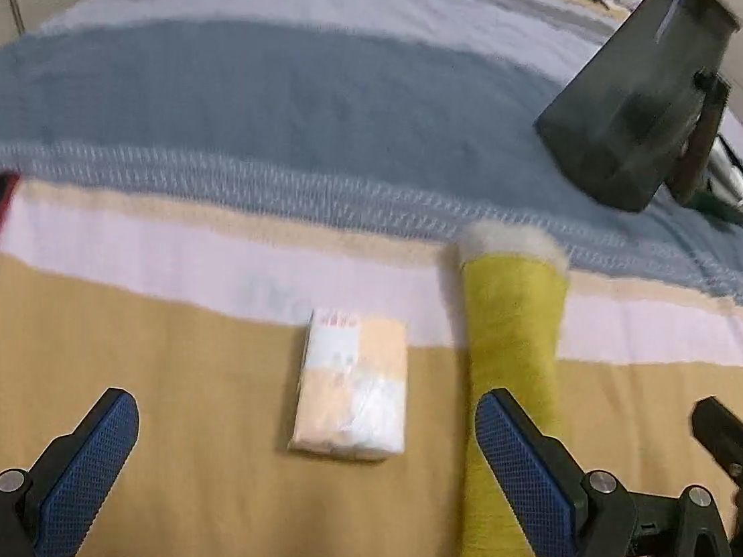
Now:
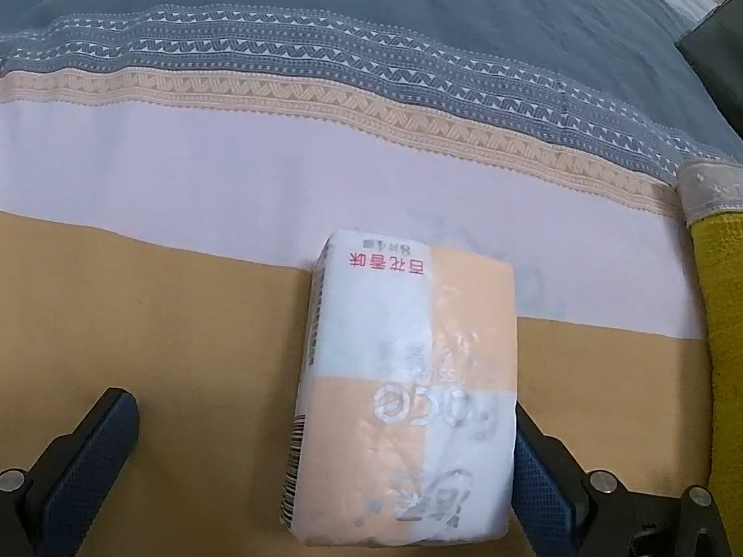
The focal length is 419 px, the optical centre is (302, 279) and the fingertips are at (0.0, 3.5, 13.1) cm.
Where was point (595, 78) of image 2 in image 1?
[403, 174]
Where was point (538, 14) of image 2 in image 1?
[380, 126]
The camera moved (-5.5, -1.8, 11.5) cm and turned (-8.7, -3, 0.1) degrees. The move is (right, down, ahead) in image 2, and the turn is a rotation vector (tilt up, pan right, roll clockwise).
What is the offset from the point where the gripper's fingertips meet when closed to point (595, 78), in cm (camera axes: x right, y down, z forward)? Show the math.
In image 1: (403, 174)
Lens distortion: too large to triangulate
Estimated depth ≈ 14.5 cm
Right of the camera ≈ 13.9 cm
Down from the camera ≈ -9.5 cm
Offset = (right, down, depth) - fingertips = (13.9, -9.5, 14.5) - (0.0, 3.5, 13.1) = (13.9, -13.0, 1.4) cm
Between the fingers? no
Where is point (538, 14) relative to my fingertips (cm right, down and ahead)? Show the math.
In image 1: (380, 126)
Lens distortion: too large to triangulate
Estimated depth ≈ 16.8 cm
Right of the camera ≈ 13.0 cm
Down from the camera ≈ -14.5 cm
Offset = (right, down, depth) - fingertips = (13.0, -14.5, 16.8) - (0.0, 3.5, 13.1) = (13.0, -18.0, 3.7) cm
Between the fingers? no
